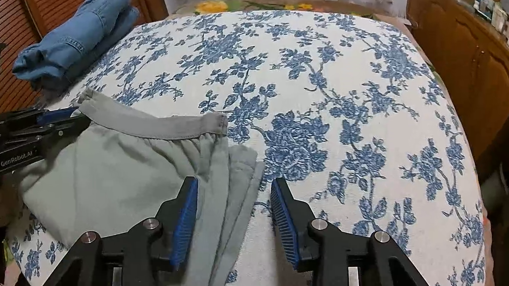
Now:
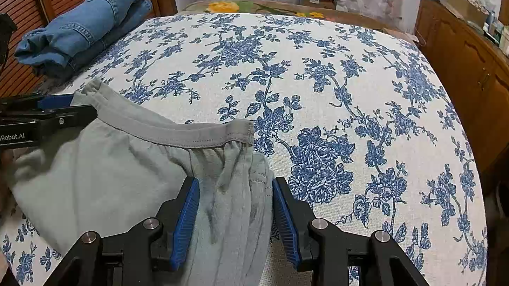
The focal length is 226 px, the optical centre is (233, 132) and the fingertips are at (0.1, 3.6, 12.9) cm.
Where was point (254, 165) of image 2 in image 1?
[235, 155]
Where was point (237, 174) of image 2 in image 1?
[216, 162]
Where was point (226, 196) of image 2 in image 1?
[208, 183]
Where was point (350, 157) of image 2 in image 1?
[324, 137]
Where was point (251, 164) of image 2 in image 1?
[229, 153]
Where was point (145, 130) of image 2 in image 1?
[132, 127]
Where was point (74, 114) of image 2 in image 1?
[71, 125]
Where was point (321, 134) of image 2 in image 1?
[295, 117]
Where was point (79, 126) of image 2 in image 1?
[77, 133]
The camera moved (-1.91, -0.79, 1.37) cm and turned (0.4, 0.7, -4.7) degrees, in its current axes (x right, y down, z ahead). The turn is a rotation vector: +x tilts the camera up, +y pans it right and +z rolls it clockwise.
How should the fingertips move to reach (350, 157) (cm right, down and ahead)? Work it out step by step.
In image 1: (324, 137)
Lens distortion: too large to triangulate
Depth by eye ~ 14.8 cm
Right of the camera ~ 8.5 cm
Down from the camera ~ 1.9 cm
From the fingertips = (right, down, depth) - fingertips = (8.5, 1.9, 14.8) - (0.1, 3.6, 12.9) = (8.4, -1.7, 1.9) cm
If I closed now, would that point be between the fingertips? no
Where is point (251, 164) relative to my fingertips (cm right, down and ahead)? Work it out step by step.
In image 1: (229, 153)
Lens distortion: small
Corrected for the turn = (229, 153) rotated by (-0.4, -0.7, 4.7) degrees = (224, 154)
Disparity in x = 224 - 251 = -27 px
Pixels from centre = 224 - 233 = -9 px
Depth = (focal length * move right - pixels from centre * move ahead) / disparity = (226 * (-1.91) - (-9) * 1.37) / (-27) = (-431.66 - (-12.33)) / (-27) = -419.33 / (-27) = 15.5 cm
Right of the camera = (x - centre x) * depth / focal length = (251 - 233) * 15.5 / 226 = 1.2 cm
Down from the camera = (y - centre y) * depth / focal length = (164 - 132) * 15.5 / 226 = 2.2 cm
From the fingertips = (right, down, depth) - fingertips = (1.2, 2.2, 15.5) - (0.1, 3.6, 12.9) = (1.1, -1.4, 2.6) cm
If I closed now, would that point be between the fingertips? no
